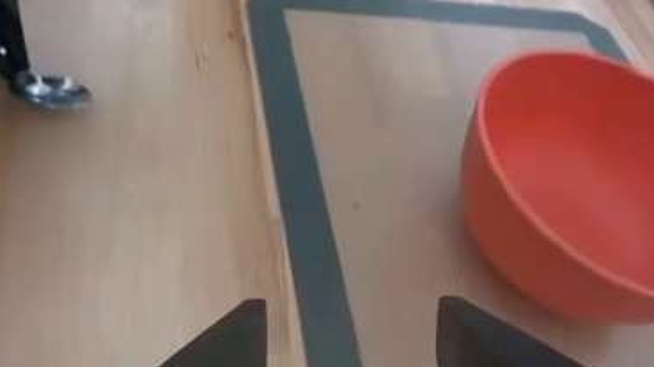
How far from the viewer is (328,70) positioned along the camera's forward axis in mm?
374

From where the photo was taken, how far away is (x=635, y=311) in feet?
0.773

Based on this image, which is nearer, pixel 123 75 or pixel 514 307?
pixel 514 307

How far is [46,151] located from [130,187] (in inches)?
1.83

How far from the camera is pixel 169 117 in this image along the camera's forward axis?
31.8 centimetres

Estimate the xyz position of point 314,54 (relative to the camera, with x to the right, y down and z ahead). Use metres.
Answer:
(-0.009, -0.083, 0.381)

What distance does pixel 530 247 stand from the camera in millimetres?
240

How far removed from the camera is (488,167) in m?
0.248

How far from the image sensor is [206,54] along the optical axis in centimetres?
35.8

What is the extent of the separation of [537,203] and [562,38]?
189mm

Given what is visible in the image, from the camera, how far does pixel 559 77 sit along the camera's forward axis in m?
0.318

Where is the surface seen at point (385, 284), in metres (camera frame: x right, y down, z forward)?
(0.029, 0.050, 0.284)

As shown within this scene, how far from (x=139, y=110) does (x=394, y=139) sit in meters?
0.147

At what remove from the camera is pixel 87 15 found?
0.355 meters

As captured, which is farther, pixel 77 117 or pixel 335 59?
pixel 335 59

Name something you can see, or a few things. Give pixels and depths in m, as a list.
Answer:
- bowl (619, 185): 0.333 m

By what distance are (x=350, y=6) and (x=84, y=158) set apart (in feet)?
0.740

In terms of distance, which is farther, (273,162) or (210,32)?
(210,32)
